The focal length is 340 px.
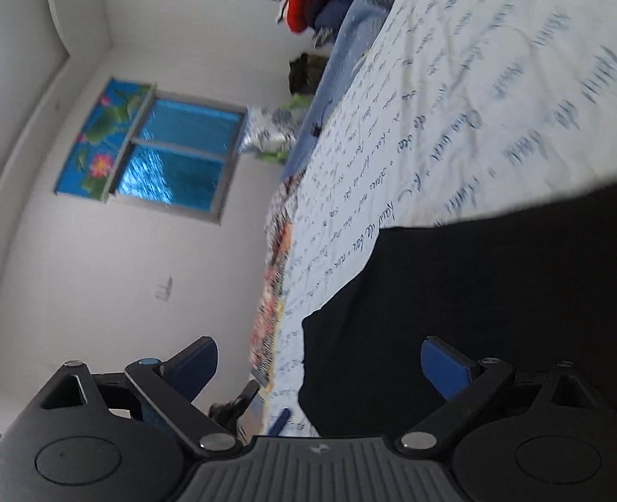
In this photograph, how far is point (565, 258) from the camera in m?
0.118

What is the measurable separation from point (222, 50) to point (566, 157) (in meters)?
3.329

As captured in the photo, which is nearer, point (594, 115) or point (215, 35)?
point (594, 115)

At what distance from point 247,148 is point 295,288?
2.175 meters

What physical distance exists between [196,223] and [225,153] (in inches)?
26.83

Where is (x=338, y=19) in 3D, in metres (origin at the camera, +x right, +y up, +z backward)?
(0.151, 1.273, -1.576)

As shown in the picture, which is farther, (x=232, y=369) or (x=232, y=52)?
(x=232, y=52)

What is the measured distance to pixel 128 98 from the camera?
262.8 centimetres

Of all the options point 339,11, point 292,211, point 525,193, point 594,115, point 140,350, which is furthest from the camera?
point 140,350

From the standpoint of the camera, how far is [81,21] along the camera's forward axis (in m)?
2.003

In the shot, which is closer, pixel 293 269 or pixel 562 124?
pixel 562 124

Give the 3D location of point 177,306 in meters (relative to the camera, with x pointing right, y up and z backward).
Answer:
(-0.942, -0.388, -2.317)

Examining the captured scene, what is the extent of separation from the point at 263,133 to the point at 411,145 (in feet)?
8.108

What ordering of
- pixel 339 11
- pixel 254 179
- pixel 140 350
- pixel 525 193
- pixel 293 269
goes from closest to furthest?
pixel 525 193
pixel 293 269
pixel 339 11
pixel 140 350
pixel 254 179

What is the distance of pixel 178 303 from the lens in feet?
7.625

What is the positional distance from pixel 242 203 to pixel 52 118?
76.57 inches

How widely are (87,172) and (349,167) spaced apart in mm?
2679

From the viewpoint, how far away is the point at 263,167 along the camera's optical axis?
2.799 m

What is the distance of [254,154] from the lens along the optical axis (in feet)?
9.066

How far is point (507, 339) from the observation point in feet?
0.472

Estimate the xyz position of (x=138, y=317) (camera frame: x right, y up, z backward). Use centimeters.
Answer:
(-122.3, -46.9, -221.1)

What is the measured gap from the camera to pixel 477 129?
20.2 cm

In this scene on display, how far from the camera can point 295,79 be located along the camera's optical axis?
284.7 centimetres
